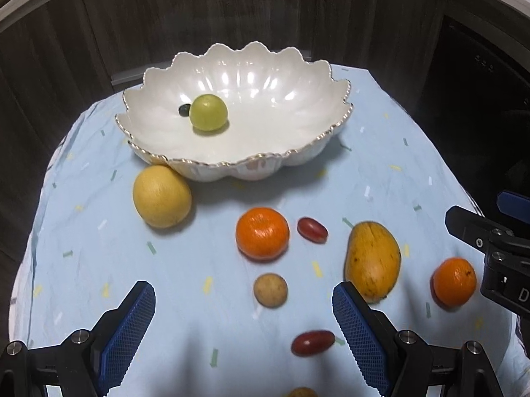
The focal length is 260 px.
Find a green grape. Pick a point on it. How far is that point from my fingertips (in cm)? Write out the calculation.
Where the fingertips would meet: at (244, 283), depth ≈ 13.1 cm
Green grape: at (208, 108), depth ≈ 28.8 cm
Ahead = object depth − fingertip depth = 28.8 − 13.1 = 15.7 cm
Right of the fingertips ≈ -4.3 cm
Down from the fingertips ≈ -16.2 cm
Straight-line distance = √(ahead² + right² + down²) = √(15.7² + (-4.3)² + (-16.2)²) = 23.0 cm
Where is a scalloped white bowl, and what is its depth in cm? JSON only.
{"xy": [287, 106], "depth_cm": 34.4}
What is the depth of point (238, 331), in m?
0.19
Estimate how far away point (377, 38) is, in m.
0.55
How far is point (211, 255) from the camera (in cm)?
23.0
